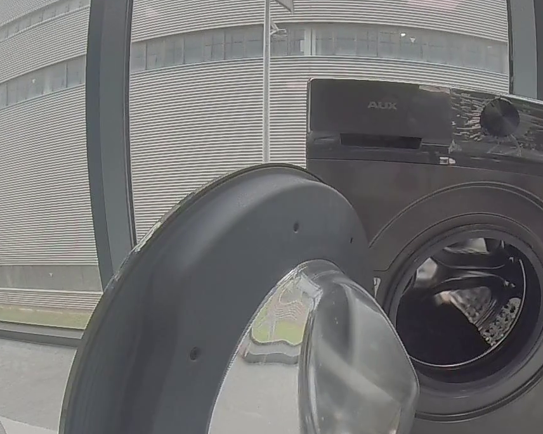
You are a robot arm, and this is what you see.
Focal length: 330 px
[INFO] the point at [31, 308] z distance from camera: 1.428 m
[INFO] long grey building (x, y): [232, 92]
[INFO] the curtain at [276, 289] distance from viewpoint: not in view
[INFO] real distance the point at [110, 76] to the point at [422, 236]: 1.161 m
